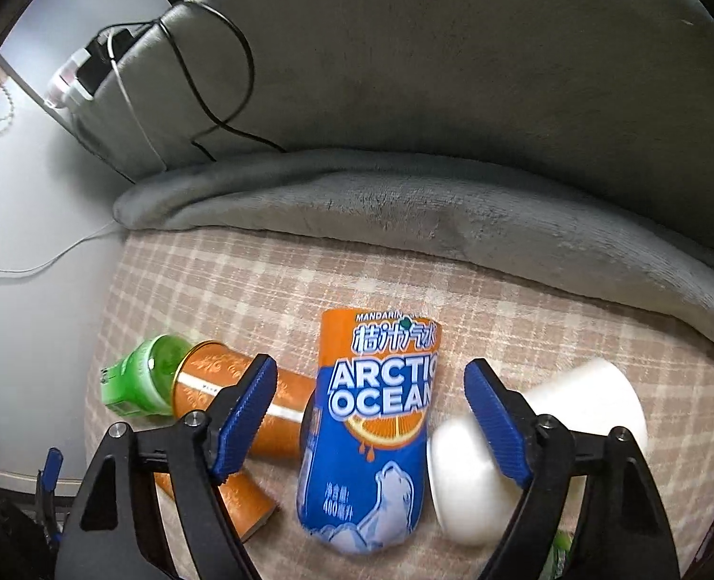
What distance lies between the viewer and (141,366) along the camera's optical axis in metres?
0.169

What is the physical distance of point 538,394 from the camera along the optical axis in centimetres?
10.5

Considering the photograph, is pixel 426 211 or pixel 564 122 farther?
pixel 426 211

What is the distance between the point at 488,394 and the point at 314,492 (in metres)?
0.088

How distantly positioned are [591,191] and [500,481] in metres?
0.165

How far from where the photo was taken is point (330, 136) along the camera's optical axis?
174 millimetres

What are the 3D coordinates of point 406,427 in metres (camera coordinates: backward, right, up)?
(-0.117, 0.021, -0.061)

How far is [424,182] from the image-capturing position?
0.509ft

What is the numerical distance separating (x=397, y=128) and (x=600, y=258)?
13.9 cm

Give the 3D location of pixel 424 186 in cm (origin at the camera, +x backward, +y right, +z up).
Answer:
(-15.5, 3.8, 5.8)

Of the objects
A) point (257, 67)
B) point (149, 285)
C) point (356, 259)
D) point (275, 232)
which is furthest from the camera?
point (149, 285)

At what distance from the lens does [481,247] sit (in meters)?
0.160

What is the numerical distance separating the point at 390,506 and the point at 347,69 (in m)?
0.209

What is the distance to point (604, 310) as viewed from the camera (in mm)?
142

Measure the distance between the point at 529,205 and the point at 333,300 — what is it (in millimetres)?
144

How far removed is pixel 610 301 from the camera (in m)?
0.138

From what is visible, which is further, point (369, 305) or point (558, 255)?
point (369, 305)

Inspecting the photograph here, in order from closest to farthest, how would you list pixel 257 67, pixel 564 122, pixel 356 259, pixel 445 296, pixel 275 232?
pixel 564 122 < pixel 257 67 < pixel 445 296 < pixel 356 259 < pixel 275 232

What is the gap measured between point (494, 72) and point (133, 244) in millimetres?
472

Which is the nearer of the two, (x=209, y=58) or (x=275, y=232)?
(x=209, y=58)

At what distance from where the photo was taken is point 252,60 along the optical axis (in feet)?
0.379

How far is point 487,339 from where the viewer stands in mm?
167

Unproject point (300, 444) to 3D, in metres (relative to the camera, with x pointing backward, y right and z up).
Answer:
(-0.133, -0.030, -0.079)
